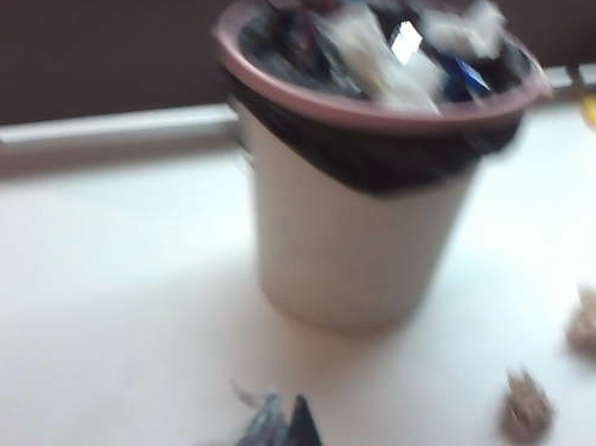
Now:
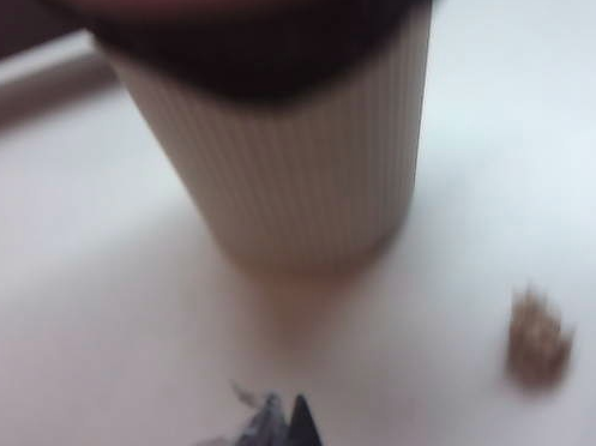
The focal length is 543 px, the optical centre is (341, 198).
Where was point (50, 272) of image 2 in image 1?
[115, 288]
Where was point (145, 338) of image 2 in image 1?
[196, 358]
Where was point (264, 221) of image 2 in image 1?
[327, 274]
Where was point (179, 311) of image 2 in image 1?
[227, 340]
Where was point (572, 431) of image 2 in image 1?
out of view
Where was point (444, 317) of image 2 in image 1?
[453, 385]
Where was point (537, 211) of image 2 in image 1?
[533, 315]
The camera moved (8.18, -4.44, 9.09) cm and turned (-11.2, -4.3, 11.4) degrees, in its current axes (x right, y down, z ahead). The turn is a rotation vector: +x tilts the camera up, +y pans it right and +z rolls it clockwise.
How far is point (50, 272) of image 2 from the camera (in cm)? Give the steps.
Match in image 1: (115, 288)
Lens distortion: small
Corrected for the turn = (115, 288) rotated by (11.2, 4.3, -11.4) degrees = (176, 218)
Parallax in x = 176 - 50 = 126 px
Pixels from centre = 176 - 341 = -165 px
Depth = (focal length · move right - pixels from centre · move ahead) / parallax = (543 · 8.18 - (-165) · 9.09) / 126 = (4441.74 - (-1499.85)) / 126 = 5941.59 / 126 = 47.2 cm
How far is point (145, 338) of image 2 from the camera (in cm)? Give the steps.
Match in image 1: (196, 358)
Lens distortion: small
Corrected for the turn = (196, 358) rotated by (11.2, 4.3, -11.4) degrees = (266, 267)
Parallax in x = 266 - 145 = 121 px
Pixels from centre = 266 - 341 = -75 px
Depth = (focal length · move right - pixels from centre · move ahead) / parallax = (543 · 8.18 - (-75) · 9.09) / 121 = (4441.74 - (-681.75)) / 121 = 5123.49 / 121 = 42.3 cm
